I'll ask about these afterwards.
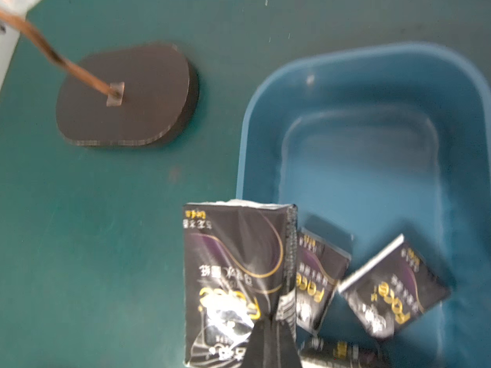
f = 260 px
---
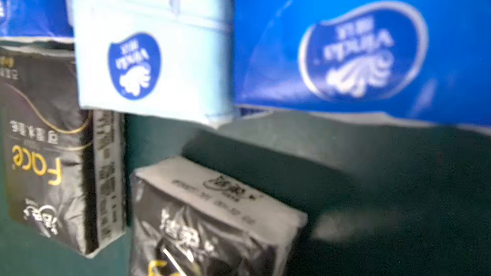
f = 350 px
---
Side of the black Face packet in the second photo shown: left.
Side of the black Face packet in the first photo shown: right.
